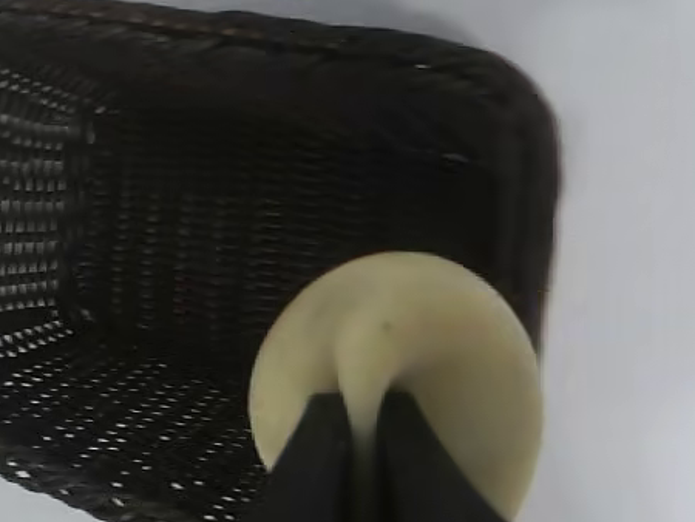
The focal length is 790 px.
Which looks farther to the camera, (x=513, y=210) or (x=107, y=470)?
(x=107, y=470)

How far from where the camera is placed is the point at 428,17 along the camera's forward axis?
0.360 meters

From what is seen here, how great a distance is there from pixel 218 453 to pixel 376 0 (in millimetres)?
217

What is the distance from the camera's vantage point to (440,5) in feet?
1.175

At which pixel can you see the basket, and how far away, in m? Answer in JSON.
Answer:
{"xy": [79, 250], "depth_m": 0.429}

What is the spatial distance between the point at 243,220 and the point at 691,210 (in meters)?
0.202

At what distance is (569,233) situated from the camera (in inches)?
13.21

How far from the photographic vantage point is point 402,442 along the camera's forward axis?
3.94 inches

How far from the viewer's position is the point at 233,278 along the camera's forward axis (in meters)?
0.392

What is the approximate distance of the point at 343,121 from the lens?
0.343 m

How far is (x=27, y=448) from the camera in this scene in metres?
0.331

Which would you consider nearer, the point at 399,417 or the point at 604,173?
the point at 399,417

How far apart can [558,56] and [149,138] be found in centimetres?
20.9

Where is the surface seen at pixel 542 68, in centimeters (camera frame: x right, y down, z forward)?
(8.3, -8.2, 33.8)

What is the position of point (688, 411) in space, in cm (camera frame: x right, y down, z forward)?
(13.3, 5.9, 31.3)

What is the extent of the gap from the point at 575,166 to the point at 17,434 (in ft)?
0.857

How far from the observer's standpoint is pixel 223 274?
1.293ft

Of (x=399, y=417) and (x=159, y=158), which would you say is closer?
(x=399, y=417)
